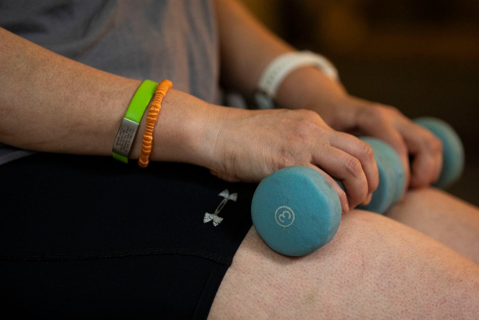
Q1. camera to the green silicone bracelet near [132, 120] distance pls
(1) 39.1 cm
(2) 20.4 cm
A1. 1

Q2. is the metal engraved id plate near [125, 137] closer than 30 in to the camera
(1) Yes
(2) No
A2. 1

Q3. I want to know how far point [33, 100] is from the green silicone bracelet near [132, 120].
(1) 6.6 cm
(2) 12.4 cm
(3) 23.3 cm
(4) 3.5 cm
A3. 1

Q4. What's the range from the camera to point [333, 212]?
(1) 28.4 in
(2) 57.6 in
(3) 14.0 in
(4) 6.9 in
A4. 3

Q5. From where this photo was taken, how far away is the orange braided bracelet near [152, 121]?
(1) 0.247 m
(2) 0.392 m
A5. 2

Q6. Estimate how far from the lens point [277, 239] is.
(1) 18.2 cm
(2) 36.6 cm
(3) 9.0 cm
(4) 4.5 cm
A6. 2

